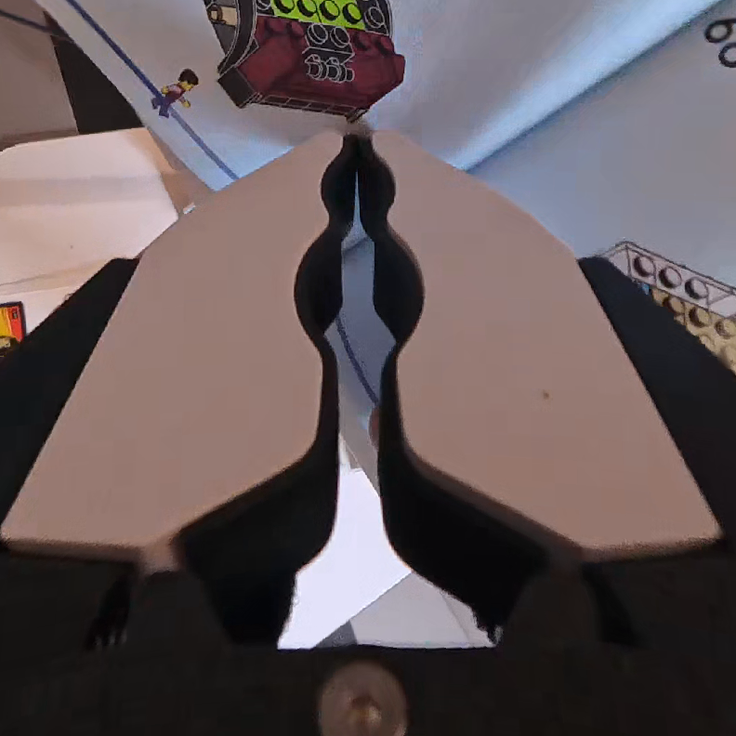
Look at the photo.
Is pixel (35, 367) in excess of 0.2m from the lens?

no

Is pixel (537, 63) in excess of 0.09m from the lens?

yes

Is pixel (186, 654) in excess of 0.04m from the lens?

yes

Is pixel (228, 381) in excess of 0.13m from the lens?

no

Is pixel (586, 519) in excess of 0.15m from the lens?

no

Is pixel (552, 282) in excess of 0.17m from the lens?

no

